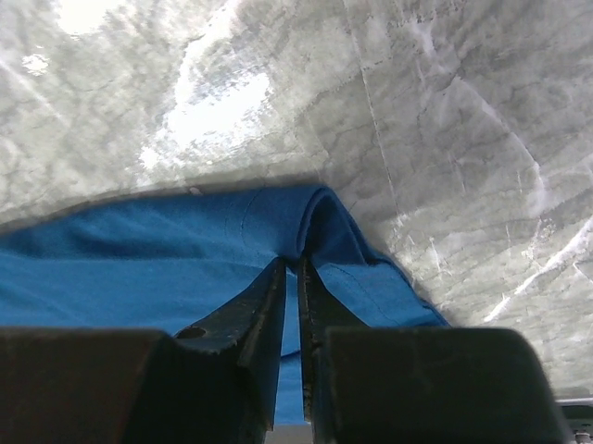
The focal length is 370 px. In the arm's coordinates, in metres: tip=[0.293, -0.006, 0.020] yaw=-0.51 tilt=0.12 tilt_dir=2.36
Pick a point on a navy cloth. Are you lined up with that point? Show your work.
Navy cloth: pixel (151, 261)
Where the gripper would land: (291, 265)
Gap right in the picture ≈ -0.066 m
Gap up in the picture ≈ -0.014 m
Picture right, in the arm's axes = (cos(yaw), sin(yaw)) = (cos(-0.51), sin(-0.51)) = (0.873, -0.488)
Picture up, in the arm's axes = (-sin(yaw), cos(yaw)) = (0.488, 0.873)
Move = gap right × picture right + gap up × picture up = -0.066 × (0.873, -0.488) + (-0.014) × (0.488, 0.873) = (-0.064, 0.020) m
Target = tip + move = (0.293, -0.006) + (-0.064, 0.020) = (0.229, 0.014) m
Distance to move = √((-0.064)² + 0.020²) = 0.067 m
Lined up (within 0.02 m)? 0.067 ≥ 0.02, so no
